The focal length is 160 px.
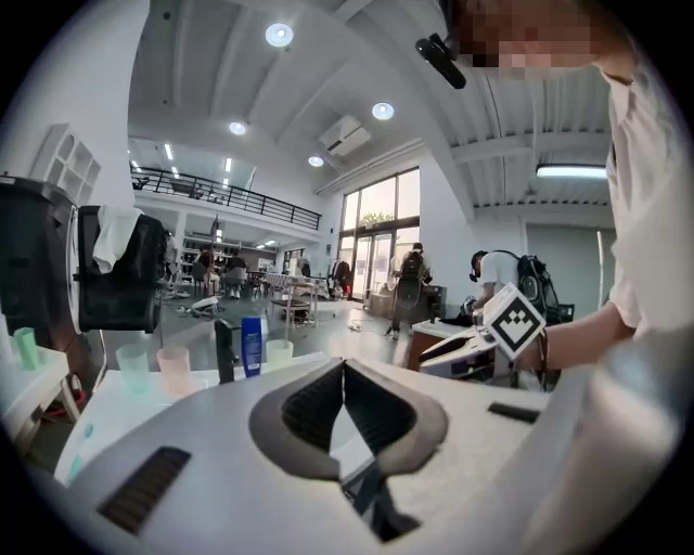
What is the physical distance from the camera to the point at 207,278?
2450mm

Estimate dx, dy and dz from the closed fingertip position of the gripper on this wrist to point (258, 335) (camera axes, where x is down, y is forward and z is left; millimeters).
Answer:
(103, 290, 239)

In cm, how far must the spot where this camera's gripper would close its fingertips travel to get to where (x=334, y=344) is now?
194.6

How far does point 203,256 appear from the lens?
297.5cm

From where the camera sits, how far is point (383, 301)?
12.517 ft

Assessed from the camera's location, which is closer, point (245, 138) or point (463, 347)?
point (463, 347)

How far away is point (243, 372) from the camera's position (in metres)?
0.392

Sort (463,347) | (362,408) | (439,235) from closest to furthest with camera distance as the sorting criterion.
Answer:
(362,408) → (463,347) → (439,235)

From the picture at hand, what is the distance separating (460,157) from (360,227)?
4158 mm

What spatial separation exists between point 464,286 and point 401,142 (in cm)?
423.0

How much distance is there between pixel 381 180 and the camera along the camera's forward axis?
5026mm

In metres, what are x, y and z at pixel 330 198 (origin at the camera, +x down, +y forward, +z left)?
(-3.326, 6.473, 0.592)

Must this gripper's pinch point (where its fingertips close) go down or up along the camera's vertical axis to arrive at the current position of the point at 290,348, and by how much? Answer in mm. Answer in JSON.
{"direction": "down", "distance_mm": 155}

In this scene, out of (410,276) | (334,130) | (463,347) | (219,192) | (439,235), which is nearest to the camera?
(463,347)

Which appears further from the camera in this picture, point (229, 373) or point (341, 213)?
point (341, 213)

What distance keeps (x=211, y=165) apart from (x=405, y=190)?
645.1 centimetres

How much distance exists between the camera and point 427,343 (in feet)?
3.658

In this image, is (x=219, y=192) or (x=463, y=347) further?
(x=219, y=192)

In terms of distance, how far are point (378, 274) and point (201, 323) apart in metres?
4.390

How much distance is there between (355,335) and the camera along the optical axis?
227.8cm

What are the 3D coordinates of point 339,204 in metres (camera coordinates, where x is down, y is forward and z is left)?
(-2.881, 6.076, 0.169)

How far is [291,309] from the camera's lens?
176.9 cm

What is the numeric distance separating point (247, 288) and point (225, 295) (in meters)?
0.669

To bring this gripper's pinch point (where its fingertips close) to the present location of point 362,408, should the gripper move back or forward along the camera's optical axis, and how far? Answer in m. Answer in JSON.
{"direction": "back", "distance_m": 0.028}

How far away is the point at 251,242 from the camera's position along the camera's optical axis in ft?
20.243

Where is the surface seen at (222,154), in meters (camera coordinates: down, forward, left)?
(-4.105, 3.903, 4.028)

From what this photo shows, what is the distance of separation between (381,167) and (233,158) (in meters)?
4.943
